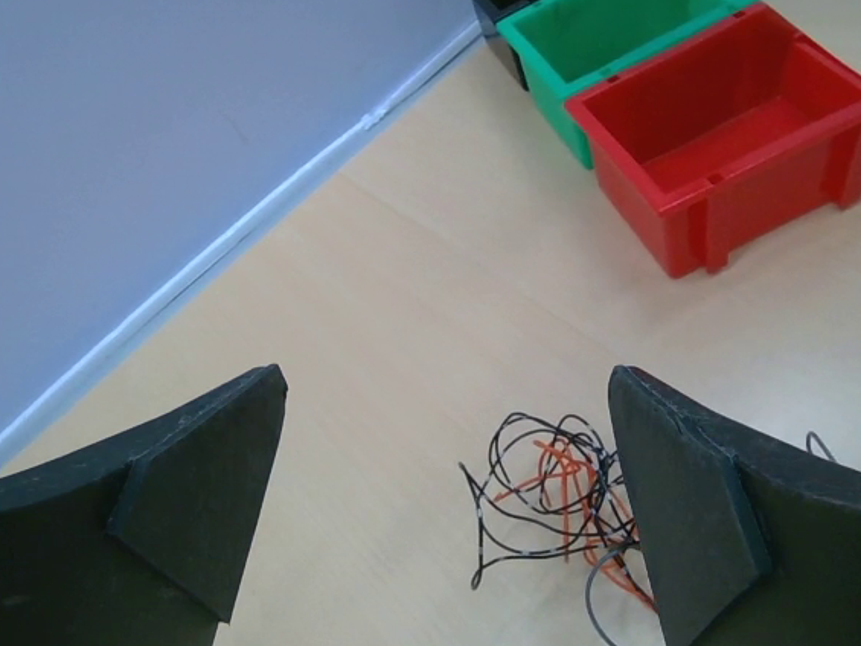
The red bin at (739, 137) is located 14.3 inches from the end effector's fingertips.
